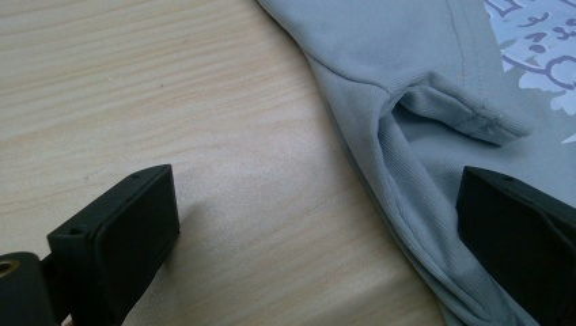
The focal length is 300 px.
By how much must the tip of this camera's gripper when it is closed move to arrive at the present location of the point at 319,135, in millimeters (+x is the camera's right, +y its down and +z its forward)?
(3, -18, 1)

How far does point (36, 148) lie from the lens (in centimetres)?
11.1

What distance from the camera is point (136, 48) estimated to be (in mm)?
136

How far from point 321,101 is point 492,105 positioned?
0.194ft

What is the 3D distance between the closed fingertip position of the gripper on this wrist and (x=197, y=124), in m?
0.05

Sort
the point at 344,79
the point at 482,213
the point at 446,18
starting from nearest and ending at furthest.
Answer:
the point at 482,213, the point at 344,79, the point at 446,18

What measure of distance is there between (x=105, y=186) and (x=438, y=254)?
0.11 m

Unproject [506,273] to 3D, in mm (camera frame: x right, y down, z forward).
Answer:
(53, 27, 71)

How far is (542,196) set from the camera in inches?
2.71

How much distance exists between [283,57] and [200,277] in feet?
0.32

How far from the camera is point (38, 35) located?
0.14m

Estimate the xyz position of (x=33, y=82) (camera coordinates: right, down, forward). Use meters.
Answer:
(-0.110, -0.035, 0.126)

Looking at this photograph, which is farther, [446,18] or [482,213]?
[446,18]

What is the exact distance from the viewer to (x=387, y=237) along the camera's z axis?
0.09 metres

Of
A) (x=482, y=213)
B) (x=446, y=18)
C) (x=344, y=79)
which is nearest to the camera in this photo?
(x=482, y=213)

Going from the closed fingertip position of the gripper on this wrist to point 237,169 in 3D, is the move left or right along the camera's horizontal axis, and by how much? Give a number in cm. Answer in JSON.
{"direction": "left", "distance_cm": 2.8}

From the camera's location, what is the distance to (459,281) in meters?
0.08

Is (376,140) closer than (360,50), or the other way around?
(376,140)

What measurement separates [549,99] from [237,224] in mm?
123

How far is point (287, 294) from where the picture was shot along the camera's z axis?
90 mm

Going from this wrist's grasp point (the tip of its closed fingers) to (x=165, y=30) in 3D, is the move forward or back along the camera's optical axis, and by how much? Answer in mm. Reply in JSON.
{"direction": "forward", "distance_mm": 27}

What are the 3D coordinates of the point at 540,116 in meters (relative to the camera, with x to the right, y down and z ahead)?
(0.091, -0.017, 0.106)

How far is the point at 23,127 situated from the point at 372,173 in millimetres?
134

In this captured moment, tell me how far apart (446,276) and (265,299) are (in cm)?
5.2

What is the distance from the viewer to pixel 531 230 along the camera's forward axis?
0.06 metres

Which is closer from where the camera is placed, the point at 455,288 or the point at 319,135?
the point at 455,288

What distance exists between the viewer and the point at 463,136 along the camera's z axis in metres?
0.10
